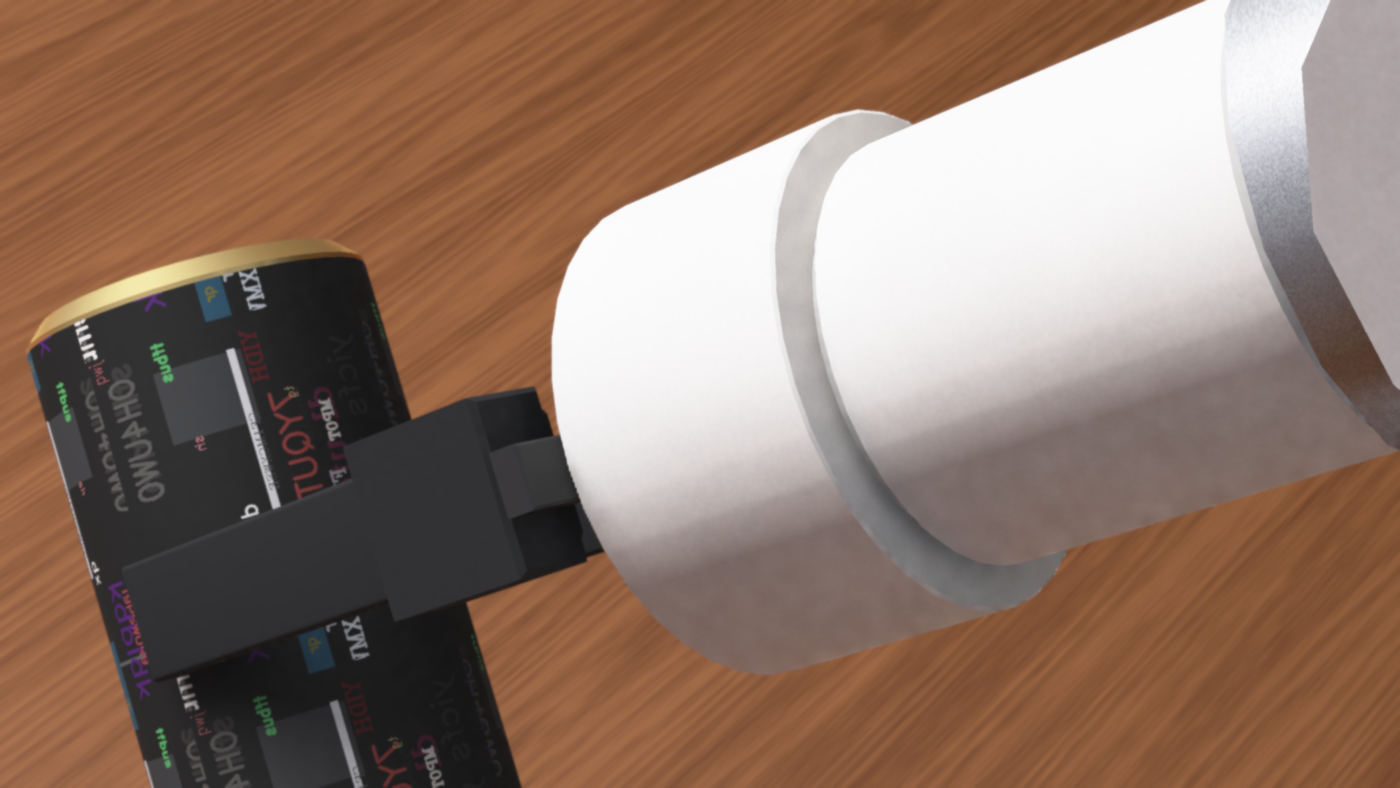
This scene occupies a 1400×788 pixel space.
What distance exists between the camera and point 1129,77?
0.370 meters

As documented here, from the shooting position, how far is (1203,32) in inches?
14.39

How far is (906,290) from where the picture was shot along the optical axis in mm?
382

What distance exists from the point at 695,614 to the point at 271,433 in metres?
0.105

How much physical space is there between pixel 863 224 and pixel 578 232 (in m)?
0.794

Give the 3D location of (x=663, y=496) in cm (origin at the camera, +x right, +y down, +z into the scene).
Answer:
(-0.5, 1.5, 40.4)

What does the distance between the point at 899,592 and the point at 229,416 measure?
141 mm

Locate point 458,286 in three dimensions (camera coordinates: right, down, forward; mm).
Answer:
(-103, -46, 1150)

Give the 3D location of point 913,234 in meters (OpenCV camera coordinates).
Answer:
(0.030, -0.023, 0.384)

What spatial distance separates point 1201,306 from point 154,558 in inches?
8.00

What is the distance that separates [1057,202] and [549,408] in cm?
72.4

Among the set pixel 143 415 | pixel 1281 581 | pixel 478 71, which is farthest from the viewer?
pixel 478 71

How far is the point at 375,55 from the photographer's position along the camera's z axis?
1.302m

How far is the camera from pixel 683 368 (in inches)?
15.71

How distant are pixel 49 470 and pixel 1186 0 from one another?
0.611 meters

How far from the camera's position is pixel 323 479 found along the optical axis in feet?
1.589

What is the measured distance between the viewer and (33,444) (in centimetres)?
106.9

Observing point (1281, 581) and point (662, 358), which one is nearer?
point (662, 358)

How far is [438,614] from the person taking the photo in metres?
0.494

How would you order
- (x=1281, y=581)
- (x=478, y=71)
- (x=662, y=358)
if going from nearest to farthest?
(x=662, y=358)
(x=1281, y=581)
(x=478, y=71)

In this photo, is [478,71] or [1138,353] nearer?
[1138,353]

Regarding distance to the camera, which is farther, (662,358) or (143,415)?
(143,415)

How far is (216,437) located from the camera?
480mm
